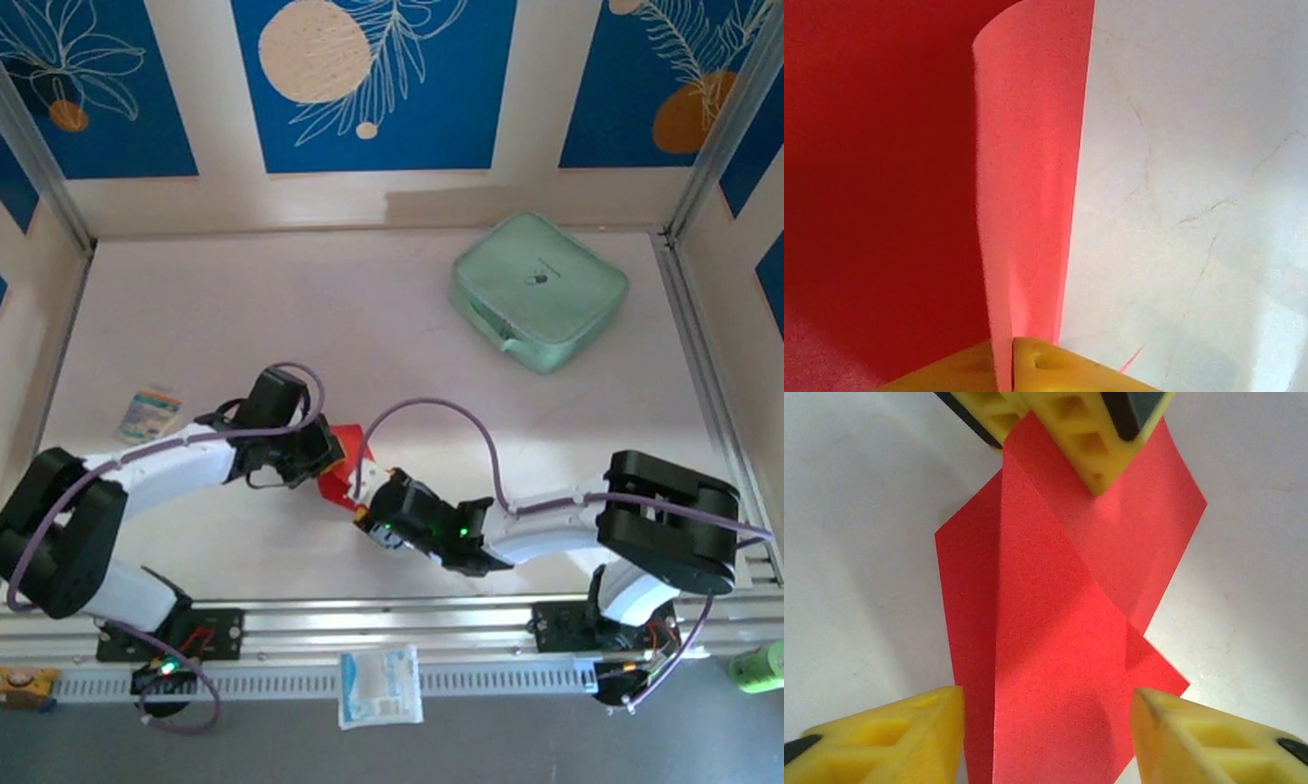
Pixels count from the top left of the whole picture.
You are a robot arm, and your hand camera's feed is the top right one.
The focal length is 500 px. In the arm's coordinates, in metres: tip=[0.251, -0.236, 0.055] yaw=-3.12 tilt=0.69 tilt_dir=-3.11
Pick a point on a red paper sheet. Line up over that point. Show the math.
Red paper sheet: pixel (814, 193)
Going straight down, the gripper lands at: (919, 280)
Error right in the picture ≈ -0.019 m
Error up in the picture ≈ 0.029 m
Picture right, in the arm's axes = (cos(yaw), sin(yaw)) = (cos(-3.12), sin(-3.12)) = (-1.000, -0.022)
Picture up, in the arm's axes = (-sin(yaw), cos(yaw)) = (0.022, -1.000)
Move = error right × picture right + error up × picture up = -0.019 × (-1.000, -0.022) + 0.029 × (0.022, -1.000) = (0.020, -0.029) m
New position = tip + move = (0.251, -0.236) + (0.020, -0.029) = (0.271, -0.265) m
Distance to move = √(0.020² + (-0.029)²) = 0.035 m
Already lined up (within 0.02 m)? 0.035 ≥ 0.02, so no
